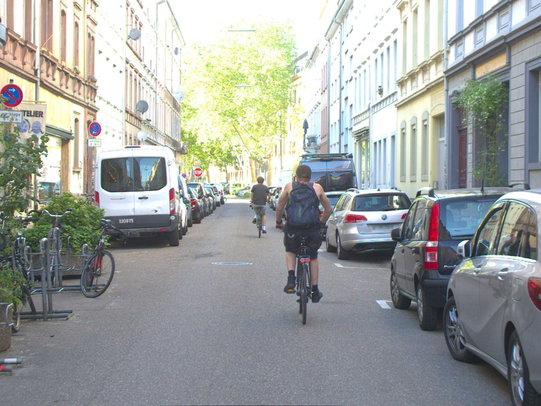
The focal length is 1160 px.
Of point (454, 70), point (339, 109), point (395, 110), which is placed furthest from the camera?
point (339, 109)

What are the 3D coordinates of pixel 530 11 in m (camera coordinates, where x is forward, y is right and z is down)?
(24.53, 5.47, -4.01)

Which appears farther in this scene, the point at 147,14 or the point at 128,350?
the point at 147,14

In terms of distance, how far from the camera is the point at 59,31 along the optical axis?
3607 cm

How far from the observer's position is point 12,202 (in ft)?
34.5

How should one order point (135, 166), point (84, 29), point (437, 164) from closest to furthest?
point (135, 166) → point (437, 164) → point (84, 29)

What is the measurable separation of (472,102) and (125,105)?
28.0 metres

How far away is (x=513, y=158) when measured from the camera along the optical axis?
2633cm

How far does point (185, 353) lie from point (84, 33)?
32.1 meters

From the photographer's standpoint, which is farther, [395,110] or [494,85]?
[395,110]

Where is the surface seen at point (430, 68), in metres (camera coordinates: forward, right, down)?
(37.96, 5.22, -4.37)

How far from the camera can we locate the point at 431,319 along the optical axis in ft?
41.9

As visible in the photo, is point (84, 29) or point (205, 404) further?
point (84, 29)

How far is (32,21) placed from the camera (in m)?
31.6

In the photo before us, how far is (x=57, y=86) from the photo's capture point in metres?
35.0

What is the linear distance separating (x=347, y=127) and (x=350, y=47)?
18.1 ft

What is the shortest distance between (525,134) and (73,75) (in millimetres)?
18185

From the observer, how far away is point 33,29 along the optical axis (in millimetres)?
31665

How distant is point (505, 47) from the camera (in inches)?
1024

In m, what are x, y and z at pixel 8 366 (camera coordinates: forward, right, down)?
(9.65, -2.19, 1.36)

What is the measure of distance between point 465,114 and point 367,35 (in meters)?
29.2

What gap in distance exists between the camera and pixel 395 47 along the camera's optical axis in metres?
48.6

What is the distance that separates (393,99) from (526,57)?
23.9 metres
